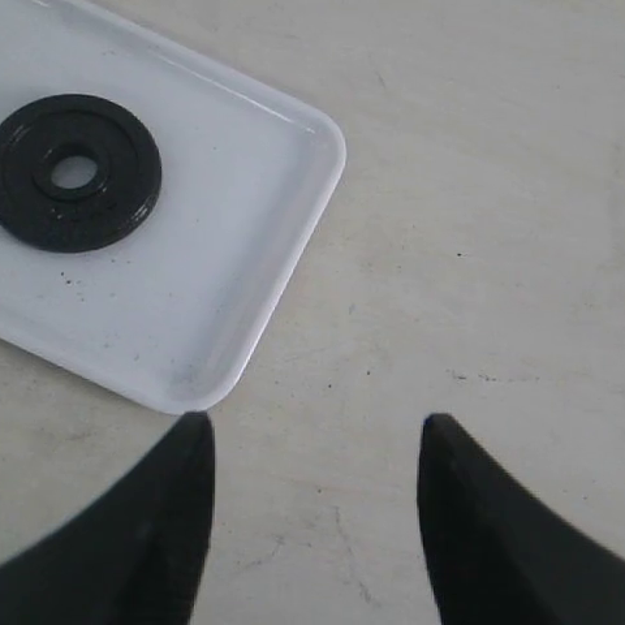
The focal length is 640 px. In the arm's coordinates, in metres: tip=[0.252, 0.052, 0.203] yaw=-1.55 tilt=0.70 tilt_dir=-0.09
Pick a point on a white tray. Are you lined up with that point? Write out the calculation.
White tray: pixel (156, 315)
Going straight down, the gripper lands at: (279, 491)
Gap right in the image ≈ -0.067 m
Gap up in the image ≈ 0.086 m
Image right, in the arm's axes = (cos(yaw), sin(yaw)) = (cos(-1.55), sin(-1.55)) = (0.021, -1.000)
Image up, in the arm's axes = (-sin(yaw), cos(yaw)) = (1.000, 0.021)
Move = gap right · image right + gap up · image up = -0.067 · (0.021, -1.000) + 0.086 · (1.000, 0.021) = (0.085, 0.069) m
Goal = tip + move = (0.252, 0.052) + (0.085, 0.069) = (0.337, 0.121) m
Distance to move = √(0.085² + 0.069²) = 0.109 m
Lined up (within 0.02 m)? 0.109 ≥ 0.02, so no
